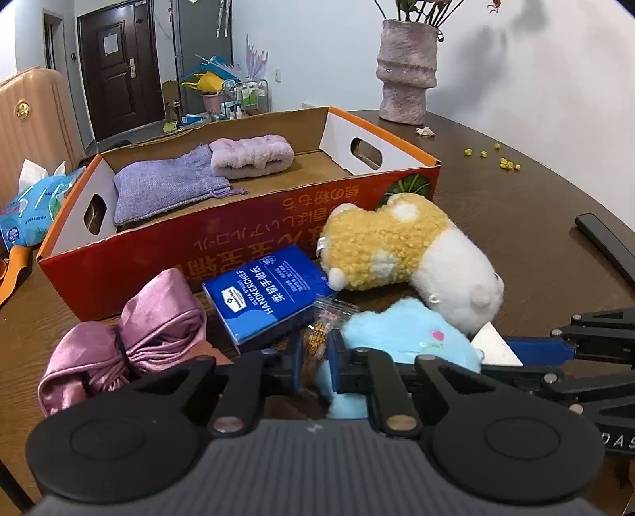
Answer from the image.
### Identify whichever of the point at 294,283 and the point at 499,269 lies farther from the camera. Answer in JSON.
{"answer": "point at 499,269"}

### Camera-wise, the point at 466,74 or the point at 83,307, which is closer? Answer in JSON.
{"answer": "point at 83,307"}

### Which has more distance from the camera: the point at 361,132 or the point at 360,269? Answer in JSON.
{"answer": "point at 361,132"}

